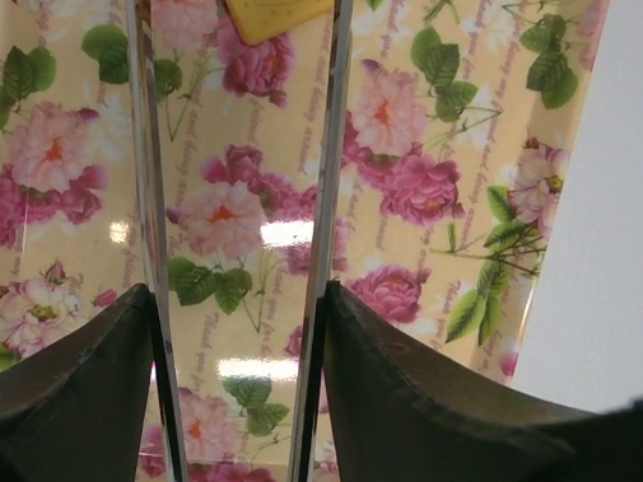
> In this picture, how far from the camera is point (227,291)?
Roughly 218 millimeters.
> How far from point (582,401) is point (227,291)?
Roughly 178 millimeters.
> Can you tell how far point (197,455) is from the camera?
Roughly 231 millimeters.
> how far away is point (452,28) from point (33,299)
Roughly 192 millimeters.
> I want to know how far point (441,281) is from point (197,455).
Roughly 127 millimeters.
> Has point (441,281) got more than 580 millimeters of space between it and the camera?
No.
> Need depth of point (33,299) from the camera.
Roughly 199 millimeters.
